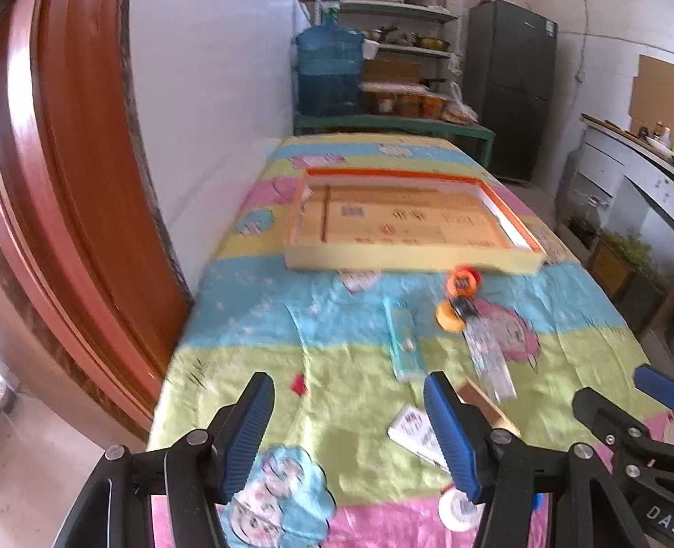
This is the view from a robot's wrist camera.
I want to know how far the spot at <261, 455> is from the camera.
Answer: Approx. 0.164 meters.
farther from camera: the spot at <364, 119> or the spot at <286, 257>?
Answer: The spot at <364, 119>.
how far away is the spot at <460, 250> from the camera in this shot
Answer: Approx. 0.291 meters.
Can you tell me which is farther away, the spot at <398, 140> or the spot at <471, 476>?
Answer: The spot at <398, 140>.
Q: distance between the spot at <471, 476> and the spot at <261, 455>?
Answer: Approx. 0.151 meters.
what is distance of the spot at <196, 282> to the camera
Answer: Approx. 0.299 meters.
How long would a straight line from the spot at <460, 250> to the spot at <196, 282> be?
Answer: Approx. 0.281 meters.
